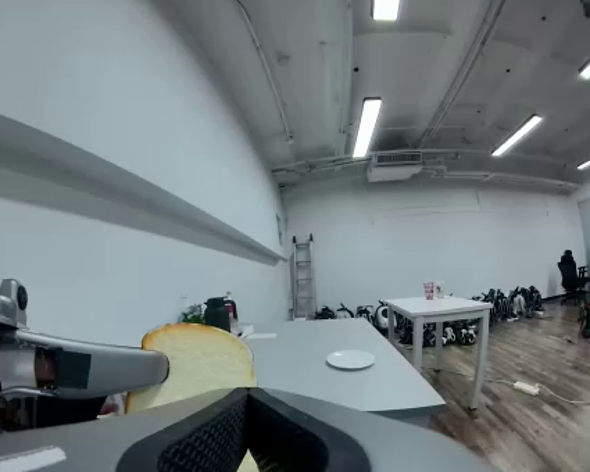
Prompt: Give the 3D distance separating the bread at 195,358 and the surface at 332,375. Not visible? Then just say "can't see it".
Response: roughly 1.6 feet

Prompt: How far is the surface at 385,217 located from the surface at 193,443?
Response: roughly 14.6 feet

